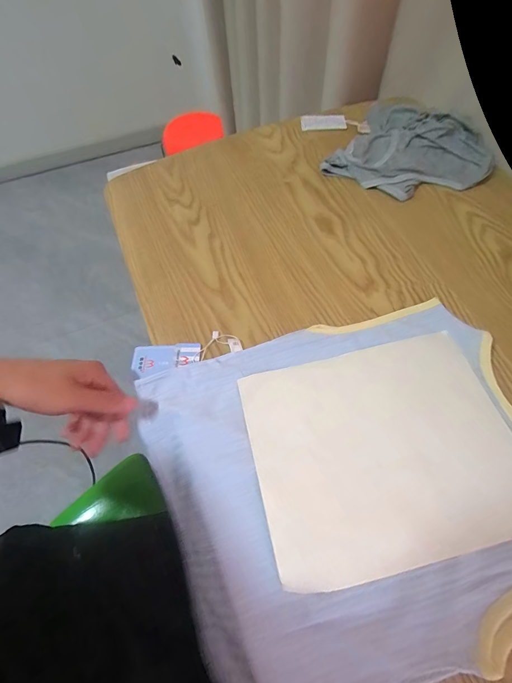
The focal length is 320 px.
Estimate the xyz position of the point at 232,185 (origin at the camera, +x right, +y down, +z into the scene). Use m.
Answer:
(-0.037, -0.248, 0.514)

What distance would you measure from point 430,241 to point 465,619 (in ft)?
1.365

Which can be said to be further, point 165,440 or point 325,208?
point 325,208

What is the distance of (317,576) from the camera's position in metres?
0.270

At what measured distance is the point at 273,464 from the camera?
0.311 metres

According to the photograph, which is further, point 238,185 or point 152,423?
point 238,185

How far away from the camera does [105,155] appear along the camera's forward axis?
2.016m

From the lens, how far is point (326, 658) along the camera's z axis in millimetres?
249

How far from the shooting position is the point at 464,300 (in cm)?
40.1

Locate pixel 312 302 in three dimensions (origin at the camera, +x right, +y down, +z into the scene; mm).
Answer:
(71, -49, 408)

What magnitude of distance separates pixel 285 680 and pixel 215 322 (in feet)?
1.073

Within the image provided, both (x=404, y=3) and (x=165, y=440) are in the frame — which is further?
(x=404, y=3)

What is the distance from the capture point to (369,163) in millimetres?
525

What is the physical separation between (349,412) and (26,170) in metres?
2.415

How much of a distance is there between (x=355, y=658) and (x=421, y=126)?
699 millimetres

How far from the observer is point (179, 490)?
33.5cm

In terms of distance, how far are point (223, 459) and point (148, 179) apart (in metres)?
0.461

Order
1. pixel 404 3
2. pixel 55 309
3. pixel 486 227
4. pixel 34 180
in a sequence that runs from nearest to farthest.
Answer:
pixel 486 227 < pixel 404 3 < pixel 55 309 < pixel 34 180

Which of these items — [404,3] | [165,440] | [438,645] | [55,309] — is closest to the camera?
[438,645]

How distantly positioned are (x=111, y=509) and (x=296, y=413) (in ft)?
1.556

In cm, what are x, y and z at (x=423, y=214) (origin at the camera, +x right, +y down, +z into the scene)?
(24.7, -18.7, 47.7)

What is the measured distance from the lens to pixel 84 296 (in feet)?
4.580

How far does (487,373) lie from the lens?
0.349m
